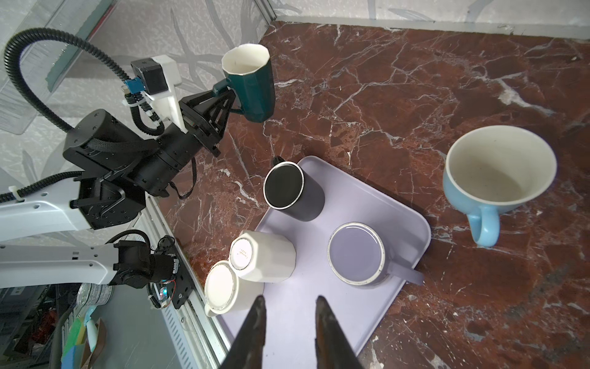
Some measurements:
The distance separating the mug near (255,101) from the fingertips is 35 centimetres.
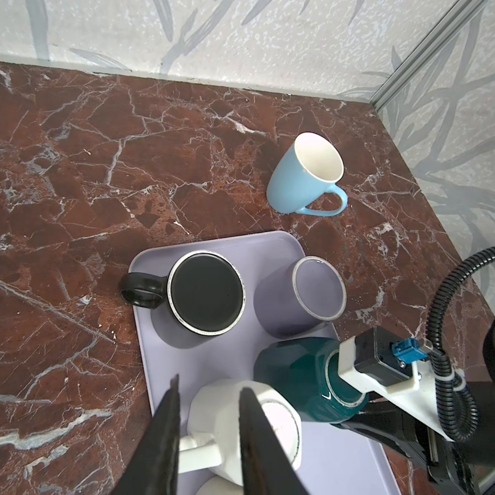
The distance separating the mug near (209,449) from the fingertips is 17 centimetres.
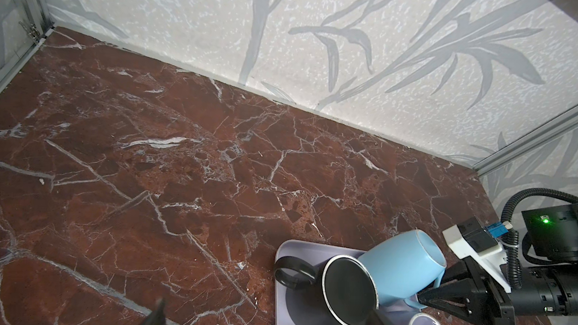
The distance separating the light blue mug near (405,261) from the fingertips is 34 centimetres.
